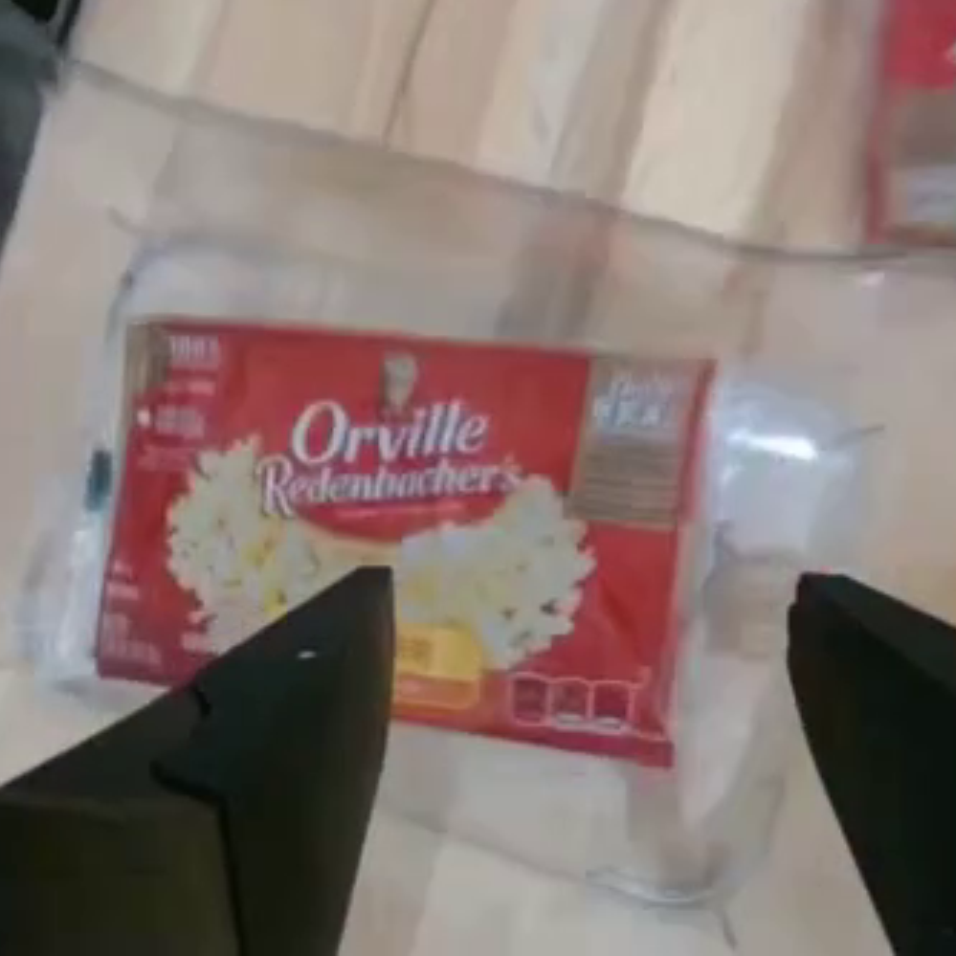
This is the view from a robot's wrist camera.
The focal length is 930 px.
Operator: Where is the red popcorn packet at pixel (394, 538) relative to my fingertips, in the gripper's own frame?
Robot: left: 0.038 m; down: 0.052 m; forward: 0.123 m
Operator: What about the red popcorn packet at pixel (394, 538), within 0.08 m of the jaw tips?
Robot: no
